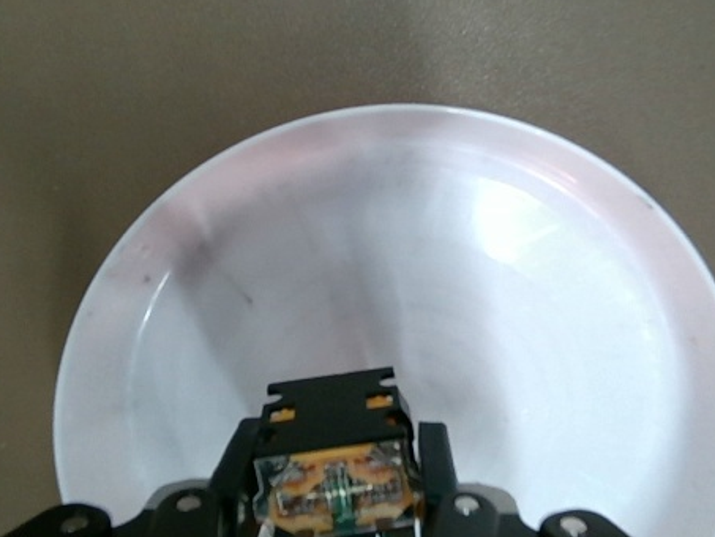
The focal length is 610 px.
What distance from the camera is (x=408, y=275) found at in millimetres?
167

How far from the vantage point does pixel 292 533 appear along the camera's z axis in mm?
134

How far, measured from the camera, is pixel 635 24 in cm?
15.4

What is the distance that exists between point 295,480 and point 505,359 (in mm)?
71

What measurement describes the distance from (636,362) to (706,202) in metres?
0.05

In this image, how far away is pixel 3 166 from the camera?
0.541 ft

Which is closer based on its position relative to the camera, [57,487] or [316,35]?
[316,35]

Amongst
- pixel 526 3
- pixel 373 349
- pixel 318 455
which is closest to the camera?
pixel 318 455

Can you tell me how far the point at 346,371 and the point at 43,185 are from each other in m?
0.10

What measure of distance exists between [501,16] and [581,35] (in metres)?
0.02

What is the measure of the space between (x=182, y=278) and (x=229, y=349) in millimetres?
24

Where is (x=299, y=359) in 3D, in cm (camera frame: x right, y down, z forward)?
(-1.6, 2.5, 17.5)

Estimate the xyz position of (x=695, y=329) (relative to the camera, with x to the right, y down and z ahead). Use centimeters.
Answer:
(9.1, 1.6, 16.0)

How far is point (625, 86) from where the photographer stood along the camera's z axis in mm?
157

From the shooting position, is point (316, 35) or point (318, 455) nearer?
point (318, 455)

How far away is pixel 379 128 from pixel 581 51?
0.192 ft

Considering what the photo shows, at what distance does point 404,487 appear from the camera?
133 millimetres

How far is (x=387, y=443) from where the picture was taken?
131 mm

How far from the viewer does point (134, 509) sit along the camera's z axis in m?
0.18

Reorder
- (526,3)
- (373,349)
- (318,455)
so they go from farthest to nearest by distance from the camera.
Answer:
(373,349), (526,3), (318,455)

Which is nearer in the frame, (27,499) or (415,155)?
(415,155)

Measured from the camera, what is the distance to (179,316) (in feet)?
0.56

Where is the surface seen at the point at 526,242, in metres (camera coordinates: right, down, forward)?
(0.046, -0.007, 0.163)
